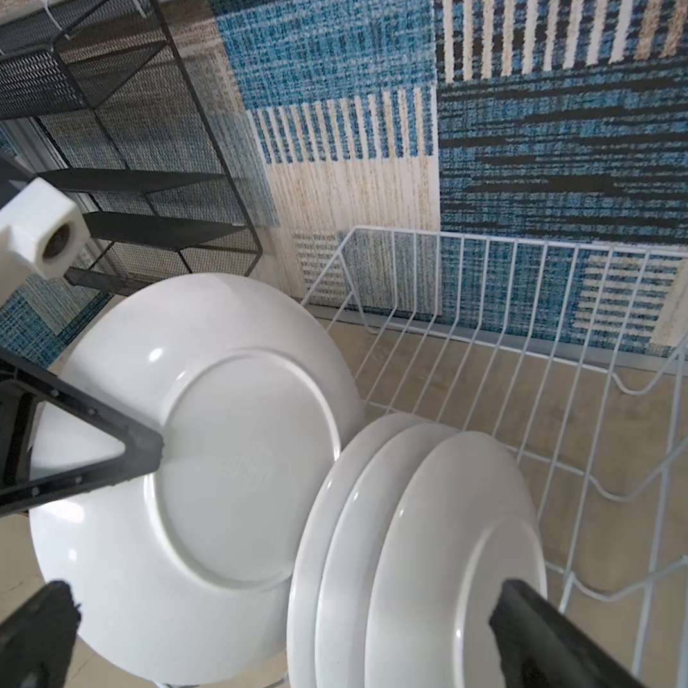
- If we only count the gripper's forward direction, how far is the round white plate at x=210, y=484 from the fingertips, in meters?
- 0.099 meters ahead.
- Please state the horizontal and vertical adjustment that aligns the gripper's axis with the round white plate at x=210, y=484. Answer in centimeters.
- The gripper should go 3.4 centimeters left and 5.3 centimeters down.
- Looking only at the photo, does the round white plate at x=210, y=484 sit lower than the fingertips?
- No.
